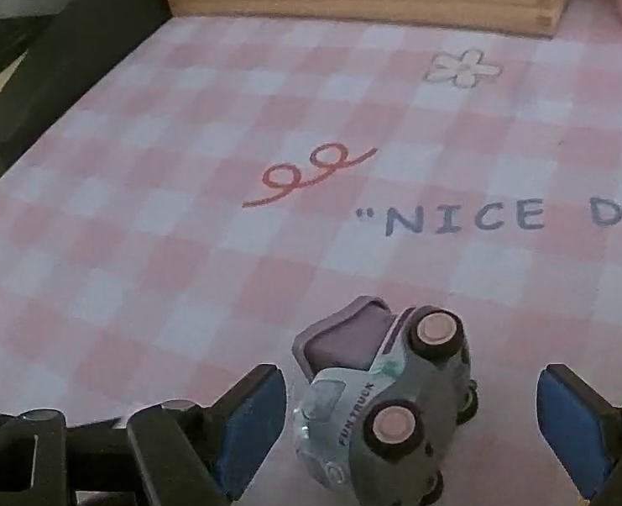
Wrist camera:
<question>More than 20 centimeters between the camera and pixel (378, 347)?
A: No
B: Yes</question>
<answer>A</answer>
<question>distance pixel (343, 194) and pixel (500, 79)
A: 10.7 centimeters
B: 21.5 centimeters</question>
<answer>A</answer>
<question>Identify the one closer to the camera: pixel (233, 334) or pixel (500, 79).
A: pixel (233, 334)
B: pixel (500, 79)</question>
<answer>A</answer>
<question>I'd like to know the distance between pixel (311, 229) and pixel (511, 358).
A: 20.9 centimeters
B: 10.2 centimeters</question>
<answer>B</answer>
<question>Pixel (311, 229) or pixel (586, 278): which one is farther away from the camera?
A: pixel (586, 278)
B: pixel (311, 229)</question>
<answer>B</answer>
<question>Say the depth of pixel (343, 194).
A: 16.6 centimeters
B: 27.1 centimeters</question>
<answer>B</answer>
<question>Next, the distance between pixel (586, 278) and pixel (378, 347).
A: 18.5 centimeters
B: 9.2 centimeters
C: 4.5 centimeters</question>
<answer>B</answer>
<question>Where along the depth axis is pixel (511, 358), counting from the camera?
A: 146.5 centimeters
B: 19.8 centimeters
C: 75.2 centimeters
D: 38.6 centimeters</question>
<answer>B</answer>
